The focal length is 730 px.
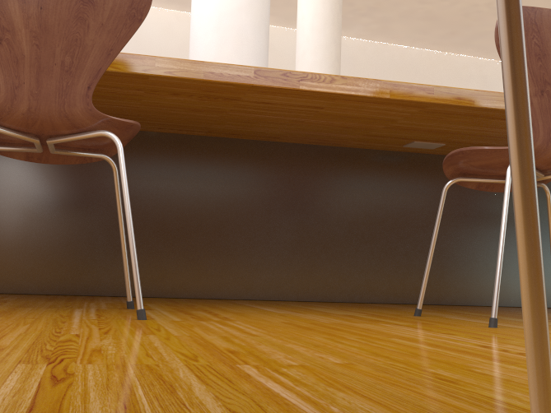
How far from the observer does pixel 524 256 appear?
0.36m

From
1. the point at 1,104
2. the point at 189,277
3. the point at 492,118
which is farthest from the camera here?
the point at 189,277

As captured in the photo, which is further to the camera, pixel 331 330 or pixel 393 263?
pixel 393 263

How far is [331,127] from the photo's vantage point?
2291 mm

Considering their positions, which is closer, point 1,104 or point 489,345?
point 489,345

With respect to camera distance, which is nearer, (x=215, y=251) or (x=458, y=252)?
(x=215, y=251)

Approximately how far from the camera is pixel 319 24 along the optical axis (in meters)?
6.76

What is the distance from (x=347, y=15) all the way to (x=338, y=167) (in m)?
5.78

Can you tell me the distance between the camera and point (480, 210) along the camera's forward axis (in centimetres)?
275

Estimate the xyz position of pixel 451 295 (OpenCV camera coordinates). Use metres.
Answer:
(0.65, 0.33, 2.69)

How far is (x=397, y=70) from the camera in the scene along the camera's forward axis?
882cm

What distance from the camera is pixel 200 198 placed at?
2493 mm

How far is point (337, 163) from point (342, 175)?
5cm

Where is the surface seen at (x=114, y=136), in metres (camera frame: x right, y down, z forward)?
(-0.31, -0.13, 1.41)

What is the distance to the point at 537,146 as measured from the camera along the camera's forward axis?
1603mm

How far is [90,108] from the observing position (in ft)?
4.62

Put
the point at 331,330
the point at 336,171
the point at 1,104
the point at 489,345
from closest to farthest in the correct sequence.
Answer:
1. the point at 489,345
2. the point at 331,330
3. the point at 1,104
4. the point at 336,171

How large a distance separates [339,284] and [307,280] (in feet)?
0.39

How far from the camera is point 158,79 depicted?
179cm

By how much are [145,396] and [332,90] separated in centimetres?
142

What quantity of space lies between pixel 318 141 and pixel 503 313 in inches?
33.0

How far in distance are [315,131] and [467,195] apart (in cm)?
73

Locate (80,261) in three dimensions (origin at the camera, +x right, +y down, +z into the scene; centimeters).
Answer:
(-64, 18, 238)
